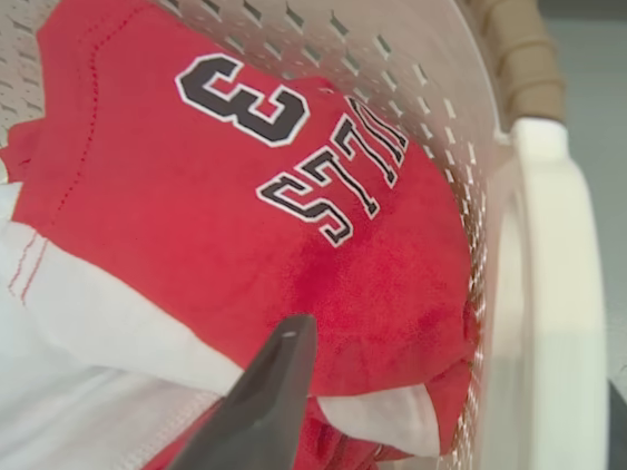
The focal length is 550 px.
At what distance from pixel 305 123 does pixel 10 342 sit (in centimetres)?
10.2

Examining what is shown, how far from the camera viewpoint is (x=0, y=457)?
16.6 centimetres

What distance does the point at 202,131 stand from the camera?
0.145 m

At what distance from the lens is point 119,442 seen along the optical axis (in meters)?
0.157

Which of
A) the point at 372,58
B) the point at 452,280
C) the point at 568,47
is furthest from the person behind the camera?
the point at 568,47

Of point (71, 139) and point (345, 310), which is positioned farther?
point (71, 139)

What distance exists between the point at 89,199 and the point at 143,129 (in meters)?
0.024

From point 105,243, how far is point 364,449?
87mm

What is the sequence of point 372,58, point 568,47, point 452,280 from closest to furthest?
point 452,280
point 372,58
point 568,47

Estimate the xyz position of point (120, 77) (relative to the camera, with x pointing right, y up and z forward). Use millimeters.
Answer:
(-47, 38, 159)

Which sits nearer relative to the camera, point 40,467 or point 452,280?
point 452,280

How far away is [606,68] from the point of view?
0.225 m

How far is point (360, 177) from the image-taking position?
0.440 feet

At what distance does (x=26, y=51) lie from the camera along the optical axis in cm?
20.9

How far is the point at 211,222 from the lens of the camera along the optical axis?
0.141 meters

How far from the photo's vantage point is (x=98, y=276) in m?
0.156

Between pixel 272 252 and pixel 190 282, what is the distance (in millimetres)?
23

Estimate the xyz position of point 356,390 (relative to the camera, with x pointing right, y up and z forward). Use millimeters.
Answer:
(10, -37, 130)

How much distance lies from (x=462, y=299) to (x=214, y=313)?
5.9 centimetres

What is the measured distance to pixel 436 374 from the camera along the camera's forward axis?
0.433 ft

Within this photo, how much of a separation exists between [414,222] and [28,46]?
0.144m

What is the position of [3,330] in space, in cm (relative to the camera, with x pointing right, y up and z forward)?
(-8.3, -2.7, 17.0)
